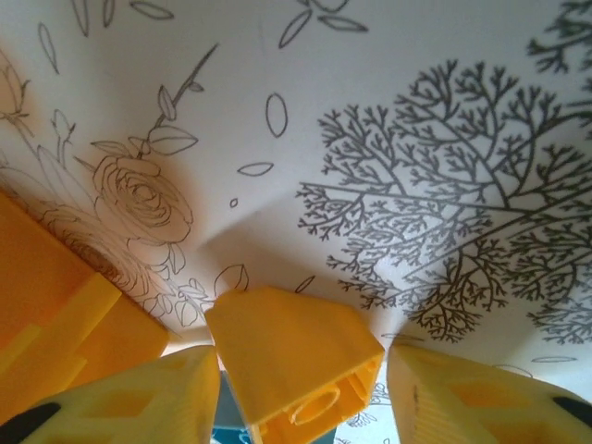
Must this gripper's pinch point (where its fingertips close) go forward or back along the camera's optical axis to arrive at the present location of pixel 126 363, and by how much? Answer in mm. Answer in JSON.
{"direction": "forward", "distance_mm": 20}

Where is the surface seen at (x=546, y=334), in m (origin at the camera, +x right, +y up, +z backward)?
(0.049, -0.022, -0.071)

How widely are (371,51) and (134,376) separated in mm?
74

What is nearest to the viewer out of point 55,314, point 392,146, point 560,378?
point 392,146

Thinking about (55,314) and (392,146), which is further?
(55,314)

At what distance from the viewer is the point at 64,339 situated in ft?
0.315

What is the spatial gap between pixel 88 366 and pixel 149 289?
0.027m

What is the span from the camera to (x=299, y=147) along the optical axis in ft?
0.201

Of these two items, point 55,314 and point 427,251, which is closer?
point 427,251

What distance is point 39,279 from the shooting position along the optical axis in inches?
3.98

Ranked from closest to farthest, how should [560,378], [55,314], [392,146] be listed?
[392,146]
[560,378]
[55,314]

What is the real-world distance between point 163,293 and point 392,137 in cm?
8.8

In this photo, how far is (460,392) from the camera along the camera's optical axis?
7.1 centimetres

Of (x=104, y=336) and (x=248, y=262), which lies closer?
(x=248, y=262)

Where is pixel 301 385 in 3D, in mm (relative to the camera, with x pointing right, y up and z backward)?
(0, -35, -76)

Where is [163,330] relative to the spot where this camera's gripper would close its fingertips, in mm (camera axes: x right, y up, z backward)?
(-50, -3, -35)

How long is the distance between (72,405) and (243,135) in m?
0.056

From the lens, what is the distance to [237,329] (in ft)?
0.288

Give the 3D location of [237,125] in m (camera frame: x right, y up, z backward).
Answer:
(-0.011, 0.017, -0.063)

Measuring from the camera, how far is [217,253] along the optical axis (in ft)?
0.292

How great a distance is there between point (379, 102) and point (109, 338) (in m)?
0.107

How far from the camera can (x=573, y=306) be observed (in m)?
0.064

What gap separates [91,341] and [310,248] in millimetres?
77

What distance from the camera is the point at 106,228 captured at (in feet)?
0.324

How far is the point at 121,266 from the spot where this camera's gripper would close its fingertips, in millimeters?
62

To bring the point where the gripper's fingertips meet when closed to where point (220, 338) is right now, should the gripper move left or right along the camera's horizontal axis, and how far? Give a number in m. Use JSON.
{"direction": "left", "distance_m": 0.020}

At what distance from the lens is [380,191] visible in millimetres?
62
